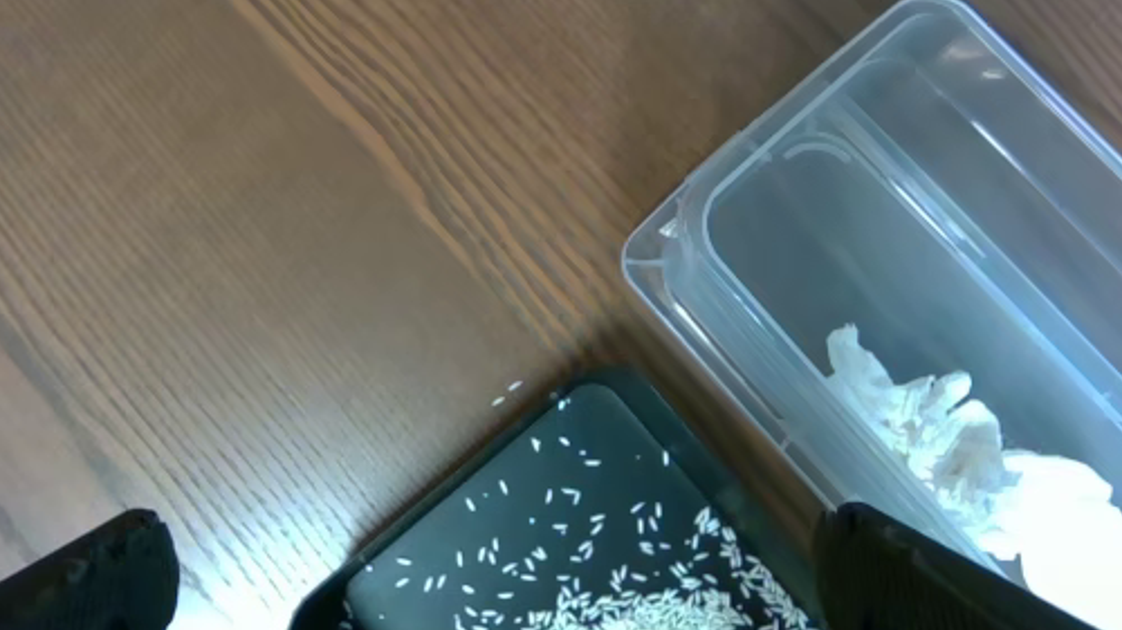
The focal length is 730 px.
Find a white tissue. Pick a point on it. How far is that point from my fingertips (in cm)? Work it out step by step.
Where the fingertips would meet: at (482, 546), depth ≈ 9.5 cm
White tissue: at (1031, 507), depth ≈ 29.8 cm
Ahead = object depth - fingertip depth = 29.8 - 9.5 = 20.3 cm
Right of the fingertips ≈ 22.5 cm
Down from the fingertips ≈ 5.7 cm
Distance = √(ahead² + right² + down²) = √(20.3² + 22.5² + 5.7²) = 30.8 cm
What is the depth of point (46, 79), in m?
0.369
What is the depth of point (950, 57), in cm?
36.5
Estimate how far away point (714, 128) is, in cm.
36.2
